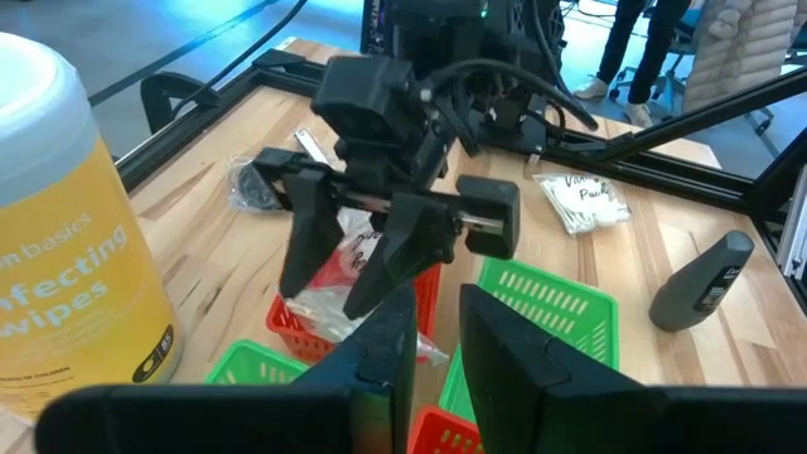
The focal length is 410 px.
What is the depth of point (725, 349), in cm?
38.9
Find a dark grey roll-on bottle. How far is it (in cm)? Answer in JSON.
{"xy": [690, 295], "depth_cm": 35.6}
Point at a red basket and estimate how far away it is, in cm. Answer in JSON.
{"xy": [309, 347], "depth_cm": 28.3}
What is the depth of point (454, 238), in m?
0.25
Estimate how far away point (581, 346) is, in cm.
35.1
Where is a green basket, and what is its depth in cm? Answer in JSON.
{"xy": [561, 304], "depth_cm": 35.3}
